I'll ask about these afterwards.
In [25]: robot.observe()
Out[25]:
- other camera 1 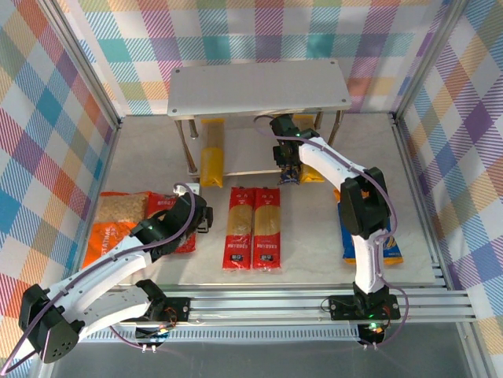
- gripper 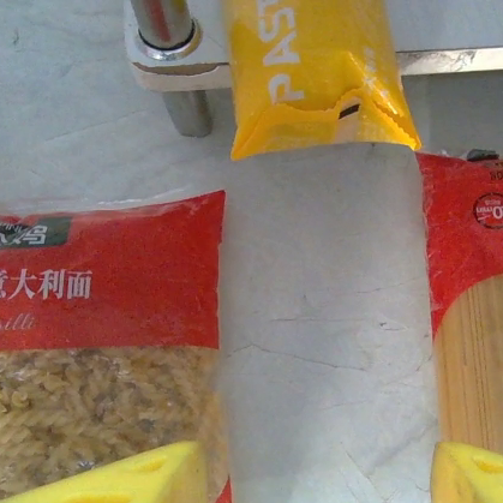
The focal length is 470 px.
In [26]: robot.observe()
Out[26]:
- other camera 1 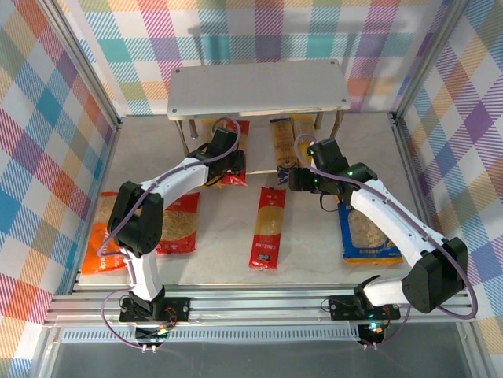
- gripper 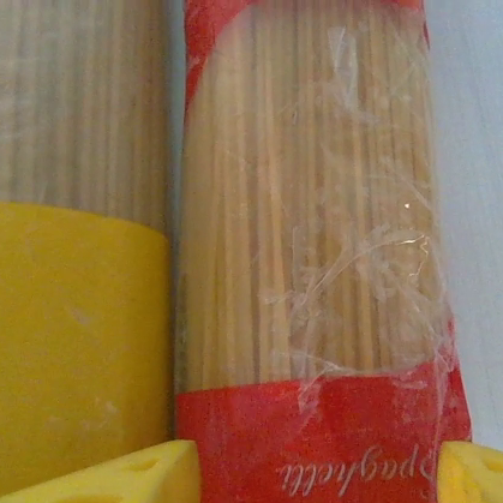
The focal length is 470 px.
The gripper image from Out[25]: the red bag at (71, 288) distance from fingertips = 156mm
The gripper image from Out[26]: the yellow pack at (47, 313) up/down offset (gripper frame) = 21mm up
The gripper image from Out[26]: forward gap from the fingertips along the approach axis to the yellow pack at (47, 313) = 25mm
